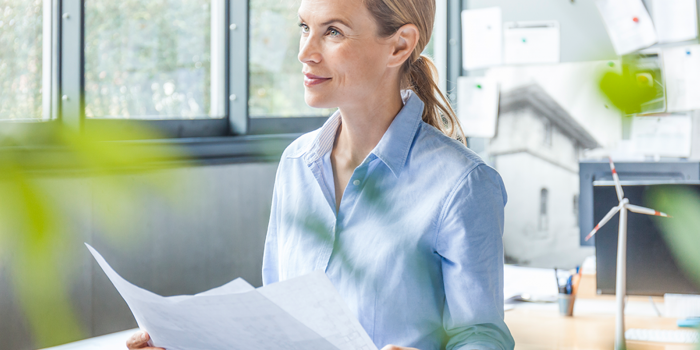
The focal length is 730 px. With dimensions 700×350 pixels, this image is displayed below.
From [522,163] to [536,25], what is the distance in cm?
65

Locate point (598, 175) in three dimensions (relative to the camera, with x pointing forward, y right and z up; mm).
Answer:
(2210, 757, 0)

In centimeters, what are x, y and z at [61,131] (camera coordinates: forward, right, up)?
(21, -8, 1)

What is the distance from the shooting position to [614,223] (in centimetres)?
194

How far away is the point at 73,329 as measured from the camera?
0.92ft

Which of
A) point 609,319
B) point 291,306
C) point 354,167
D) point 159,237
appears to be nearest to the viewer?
point 291,306

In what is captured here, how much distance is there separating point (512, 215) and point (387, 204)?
10.7 ft

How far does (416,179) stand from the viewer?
900mm

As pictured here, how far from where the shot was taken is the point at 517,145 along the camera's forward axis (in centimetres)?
344

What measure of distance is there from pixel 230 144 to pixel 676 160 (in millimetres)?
1380

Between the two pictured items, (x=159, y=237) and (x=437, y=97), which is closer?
(x=437, y=97)

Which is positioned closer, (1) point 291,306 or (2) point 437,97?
(1) point 291,306

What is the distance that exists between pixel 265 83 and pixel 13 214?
98.5 inches

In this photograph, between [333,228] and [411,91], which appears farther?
[411,91]

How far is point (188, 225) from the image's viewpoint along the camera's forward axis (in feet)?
7.34

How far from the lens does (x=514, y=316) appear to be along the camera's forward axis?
6.61 ft

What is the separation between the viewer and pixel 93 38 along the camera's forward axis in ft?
6.63

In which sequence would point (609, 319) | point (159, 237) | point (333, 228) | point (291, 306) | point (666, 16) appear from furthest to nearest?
point (666, 16) → point (159, 237) → point (609, 319) → point (291, 306) → point (333, 228)

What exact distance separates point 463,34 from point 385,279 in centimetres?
299

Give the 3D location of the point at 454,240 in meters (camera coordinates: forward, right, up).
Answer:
(0.86, 0.12, -0.08)

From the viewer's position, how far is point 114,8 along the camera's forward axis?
1.94 m

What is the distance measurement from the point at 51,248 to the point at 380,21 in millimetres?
685

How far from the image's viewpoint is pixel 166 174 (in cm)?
23
